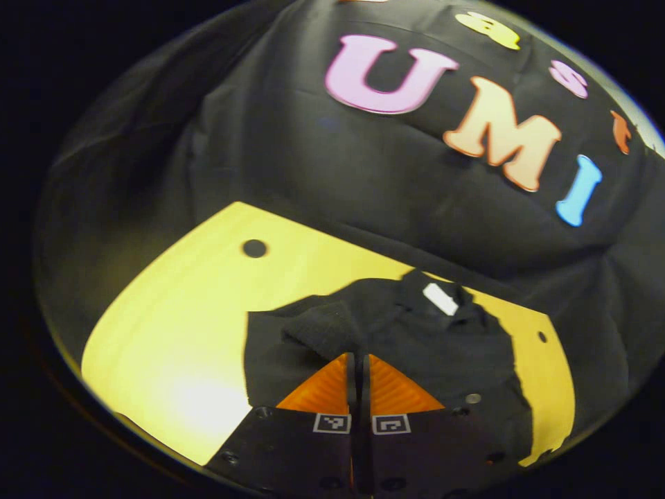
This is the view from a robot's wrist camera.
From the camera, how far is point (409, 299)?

Approximately 0.384 meters.

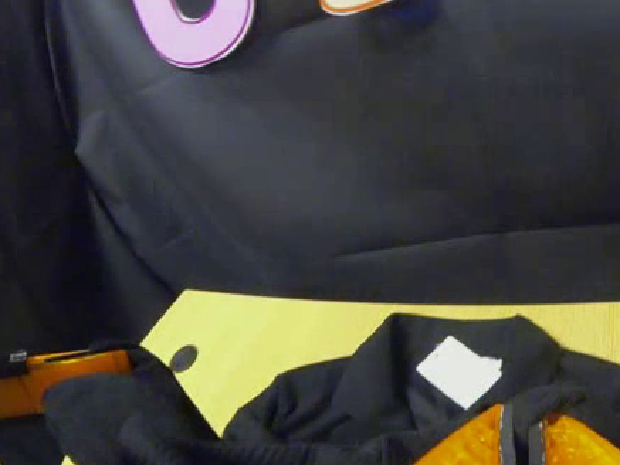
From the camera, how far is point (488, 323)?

Approximately 0.389 meters.

